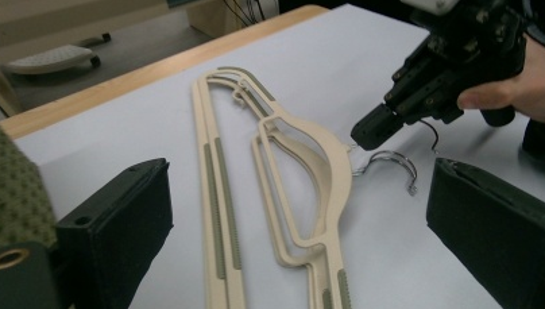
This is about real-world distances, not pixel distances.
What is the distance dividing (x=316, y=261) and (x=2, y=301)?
0.208 meters

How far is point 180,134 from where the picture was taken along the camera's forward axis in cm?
34.6

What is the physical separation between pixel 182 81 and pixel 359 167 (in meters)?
0.280

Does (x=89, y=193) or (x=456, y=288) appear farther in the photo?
(x=89, y=193)

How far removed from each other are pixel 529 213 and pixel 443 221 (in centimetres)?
2.6

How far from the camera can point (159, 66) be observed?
49.7cm

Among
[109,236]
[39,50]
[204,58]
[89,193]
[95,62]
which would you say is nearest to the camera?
[109,236]

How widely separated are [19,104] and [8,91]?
2.79 inches

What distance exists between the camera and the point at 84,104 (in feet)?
1.395

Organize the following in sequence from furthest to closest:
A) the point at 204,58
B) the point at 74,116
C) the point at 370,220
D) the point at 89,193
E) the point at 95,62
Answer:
the point at 95,62
the point at 204,58
the point at 74,116
the point at 89,193
the point at 370,220

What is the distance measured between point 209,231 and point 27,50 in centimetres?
133.9

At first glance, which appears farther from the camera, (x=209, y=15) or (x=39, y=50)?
(x=209, y=15)

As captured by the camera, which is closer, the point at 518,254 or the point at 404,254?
the point at 518,254

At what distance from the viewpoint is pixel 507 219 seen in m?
0.067

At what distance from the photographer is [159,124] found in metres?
0.359

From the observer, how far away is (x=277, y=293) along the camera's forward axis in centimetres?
21.8

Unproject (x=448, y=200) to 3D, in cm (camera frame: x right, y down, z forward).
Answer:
(5.1, 1.3, 8.4)

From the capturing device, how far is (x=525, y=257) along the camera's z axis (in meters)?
0.065

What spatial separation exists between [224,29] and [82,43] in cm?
95.7

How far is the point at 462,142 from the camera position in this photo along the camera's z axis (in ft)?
1.063

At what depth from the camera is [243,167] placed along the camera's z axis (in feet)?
1.006

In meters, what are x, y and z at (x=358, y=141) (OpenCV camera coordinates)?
(0.078, -0.012, 0.266)

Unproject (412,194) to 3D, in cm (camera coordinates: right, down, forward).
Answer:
(13.2, 3.8, 27.7)
